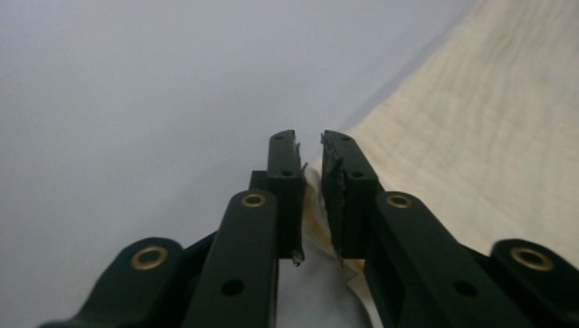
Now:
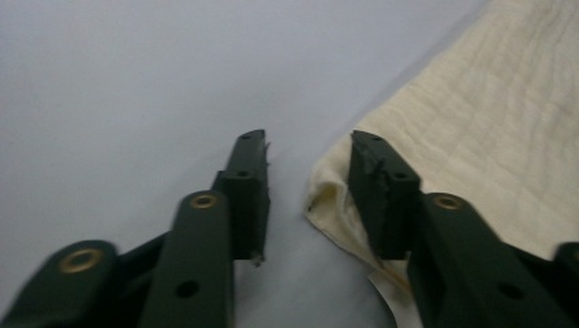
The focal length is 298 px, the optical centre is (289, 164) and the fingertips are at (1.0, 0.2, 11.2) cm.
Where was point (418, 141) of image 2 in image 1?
[390, 155]
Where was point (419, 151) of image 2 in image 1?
[392, 163]
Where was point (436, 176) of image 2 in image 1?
[406, 186]
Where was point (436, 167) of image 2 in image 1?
[406, 178]
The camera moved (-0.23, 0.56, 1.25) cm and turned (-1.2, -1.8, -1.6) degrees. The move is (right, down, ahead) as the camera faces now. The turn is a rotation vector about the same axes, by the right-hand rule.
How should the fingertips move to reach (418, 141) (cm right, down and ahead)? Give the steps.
Same point in image 1: (390, 155)
Lens distortion: small
Corrected for the turn = (390, 155) rotated by (1.2, 1.8, 1.6) degrees = (401, 152)
Parallax in x = 401 − 418 = -17 px
Pixels from centre = 401 − 289 = 112 px
Depth = (focal length × move right − pixels from centre × move ahead) ÷ parallax = (298 × (-0.23) − 112 × 1.25) ÷ (-17) = (-68.54 − 140) ÷ (-17) = -208.54 ÷ (-17) = 12.3 cm
Right of the camera = (x − centre x) × depth ÷ focal length = (418 − 289) × 12.3 ÷ 298 = 5.3 cm
Down from the camera = (y − centre y) × depth ÷ focal length = (141 − 164) × 12.3 ÷ 298 = -0.9 cm
From the fingertips = (right, down, depth) − fingertips = (5.3, -0.9, 12.3) − (1.0, 0.2, 11.2) = (4.3, -1.1, 1.1) cm
Is that point where the fingertips would close? maybe
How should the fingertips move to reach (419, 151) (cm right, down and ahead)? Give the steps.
Same point in image 1: (392, 163)
Lens distortion: small, but there's too little parallax to triangulate reliably
Depth by eye ≈ 12.8 cm
Right of the camera = (x − centre x) × depth ÷ focal length = (419 − 289) × 12.8 ÷ 298 = 5.6 cm
Down from the camera = (y − centre y) × depth ÷ focal length = (151 − 164) × 12.8 ÷ 298 = -0.6 cm
From the fingertips = (right, down, depth) − fingertips = (5.6, -0.6, 12.8) − (1.0, 0.2, 11.2) = (4.6, -0.8, 1.6) cm
Is that point where the fingertips would close? no
